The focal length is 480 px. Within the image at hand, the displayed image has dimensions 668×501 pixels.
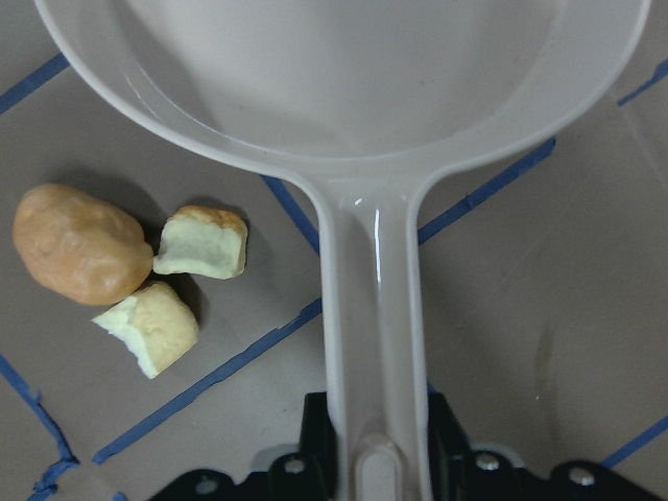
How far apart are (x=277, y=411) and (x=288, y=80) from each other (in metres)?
0.249

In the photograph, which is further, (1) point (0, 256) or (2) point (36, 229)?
(1) point (0, 256)

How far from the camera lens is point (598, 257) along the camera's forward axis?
364 millimetres

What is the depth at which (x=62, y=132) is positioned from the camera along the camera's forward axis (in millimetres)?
329

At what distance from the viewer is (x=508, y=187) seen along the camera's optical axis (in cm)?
35.3

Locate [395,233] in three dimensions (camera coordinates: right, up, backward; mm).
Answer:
(18, 6, -147)

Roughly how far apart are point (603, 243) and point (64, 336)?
15.80 inches

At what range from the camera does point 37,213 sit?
28.5 cm

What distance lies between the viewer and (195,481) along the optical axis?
0.341 feet

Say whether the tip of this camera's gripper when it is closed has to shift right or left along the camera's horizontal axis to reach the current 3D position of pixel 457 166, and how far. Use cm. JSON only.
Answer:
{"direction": "right", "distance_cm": 2.5}

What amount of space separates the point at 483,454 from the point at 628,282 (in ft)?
1.038

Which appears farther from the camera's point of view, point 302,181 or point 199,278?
point 199,278

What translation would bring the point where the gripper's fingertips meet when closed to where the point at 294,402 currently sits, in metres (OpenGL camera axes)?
(-0.044, -0.055, -0.202)

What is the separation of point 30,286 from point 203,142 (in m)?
0.249

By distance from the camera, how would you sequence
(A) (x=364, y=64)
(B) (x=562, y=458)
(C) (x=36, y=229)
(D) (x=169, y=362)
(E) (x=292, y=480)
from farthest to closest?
1. (B) (x=562, y=458)
2. (D) (x=169, y=362)
3. (C) (x=36, y=229)
4. (A) (x=364, y=64)
5. (E) (x=292, y=480)

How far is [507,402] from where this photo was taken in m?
0.372

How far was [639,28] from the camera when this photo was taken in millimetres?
161

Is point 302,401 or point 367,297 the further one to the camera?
point 302,401

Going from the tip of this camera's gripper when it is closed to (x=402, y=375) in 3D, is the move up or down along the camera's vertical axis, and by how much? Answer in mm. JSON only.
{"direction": "up", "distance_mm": 22}

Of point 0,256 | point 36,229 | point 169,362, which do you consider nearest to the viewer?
point 36,229

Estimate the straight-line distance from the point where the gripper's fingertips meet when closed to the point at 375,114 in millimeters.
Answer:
125

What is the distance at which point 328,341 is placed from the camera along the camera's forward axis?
0.466ft

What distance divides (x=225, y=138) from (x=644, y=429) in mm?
392

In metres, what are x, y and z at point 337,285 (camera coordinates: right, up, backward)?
(0.000, -0.010, -0.144)

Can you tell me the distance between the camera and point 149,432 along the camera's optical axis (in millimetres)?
358

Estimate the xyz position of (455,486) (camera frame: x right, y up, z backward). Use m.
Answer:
(0.029, -0.057, -0.117)

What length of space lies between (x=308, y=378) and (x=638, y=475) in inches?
10.95
